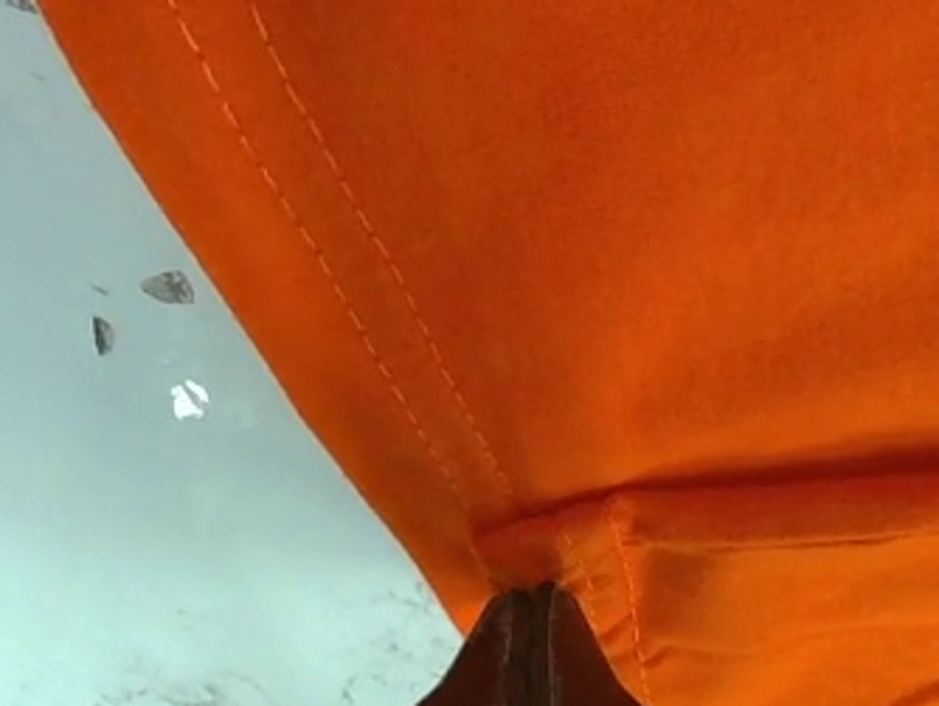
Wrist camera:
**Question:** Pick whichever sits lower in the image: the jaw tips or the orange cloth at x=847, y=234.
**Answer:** In the image, the jaw tips appear lower than the orange cloth at x=847, y=234.

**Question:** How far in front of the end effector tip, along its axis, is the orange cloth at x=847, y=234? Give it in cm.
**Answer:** 1.1 cm along the approach axis.

